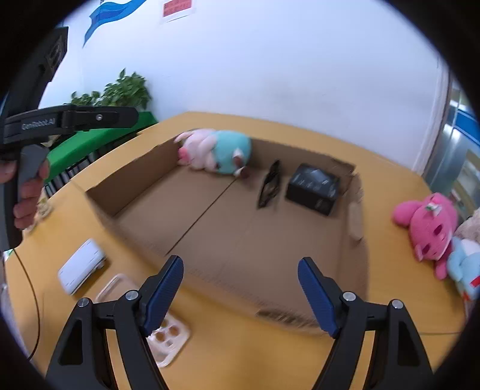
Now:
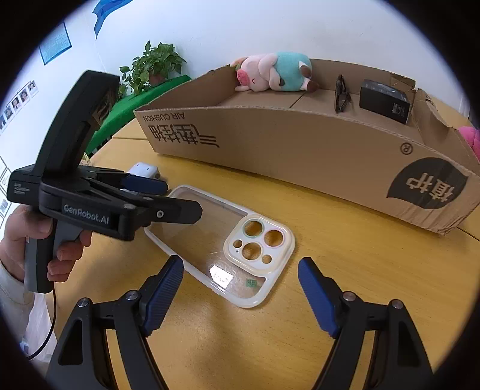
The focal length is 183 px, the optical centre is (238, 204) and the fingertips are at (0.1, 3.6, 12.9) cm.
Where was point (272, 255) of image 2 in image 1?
[172, 341]
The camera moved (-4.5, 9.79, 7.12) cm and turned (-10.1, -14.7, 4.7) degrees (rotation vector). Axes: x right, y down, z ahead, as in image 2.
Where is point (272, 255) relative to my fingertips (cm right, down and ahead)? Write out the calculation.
Match in image 1: (172, 341)
Lens distortion: too large to triangulate
Depth ≈ 13.1 cm
Right of the camera ≈ 2.5 cm
Down from the camera ≈ 3.8 cm
From the fingertips = (right, down, depth) - fingertips = (2.5, 3.8, 13.1) - (0.1, 3.6, 12.9) = (2.4, 0.2, 0.2) cm
Would the fingertips close on that exact spot? maybe
